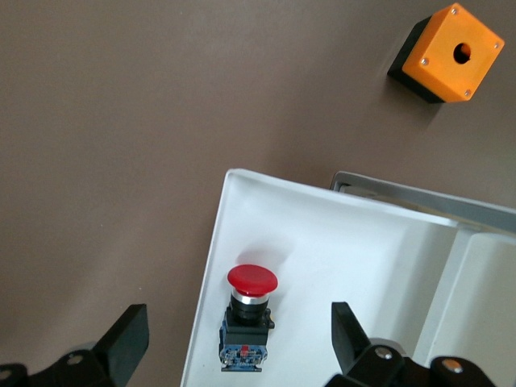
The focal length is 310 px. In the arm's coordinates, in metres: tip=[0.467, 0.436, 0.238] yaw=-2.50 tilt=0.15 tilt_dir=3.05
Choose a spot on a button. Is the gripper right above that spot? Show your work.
Button: pixel (244, 323)
Spot straight below the gripper: (232, 248)
Offset right in the picture ≈ 0.007 m
Offset up in the picture ≈ -0.051 m
Picture right, in the arm's axes = (cos(yaw), sin(yaw)) = (cos(-2.50), sin(-2.50)) = (-0.801, -0.598)
Picture up, in the arm's axes = (-sin(yaw), cos(yaw)) = (0.598, -0.801)
Move = offset right × picture right + offset up × picture up = 0.007 × (-0.801, -0.598) + (-0.051) × (0.598, -0.801) = (-0.036, 0.037) m
Goal = tip + move = (0.467, 0.436) + (-0.036, 0.037) = (0.431, 0.473) m
Length of the move = √((-0.036)² + 0.037²) = 0.052 m
Lined up (within 0.02 m)? 0.052 ≥ 0.02, so no
